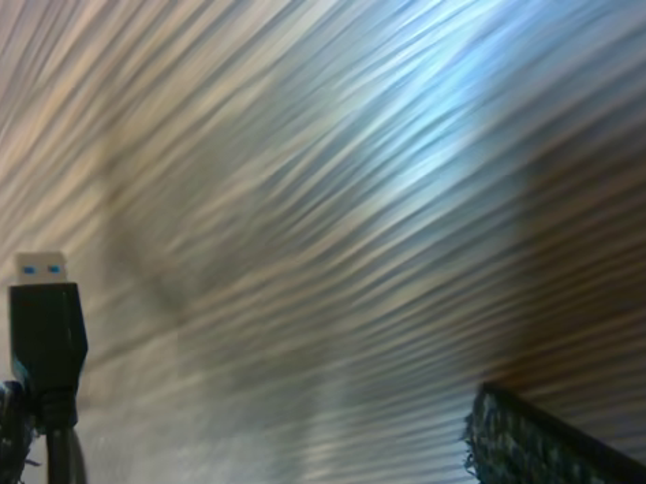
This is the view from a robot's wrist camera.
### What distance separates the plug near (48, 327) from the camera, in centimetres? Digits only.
10.1

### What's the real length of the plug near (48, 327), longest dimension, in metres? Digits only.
0.043

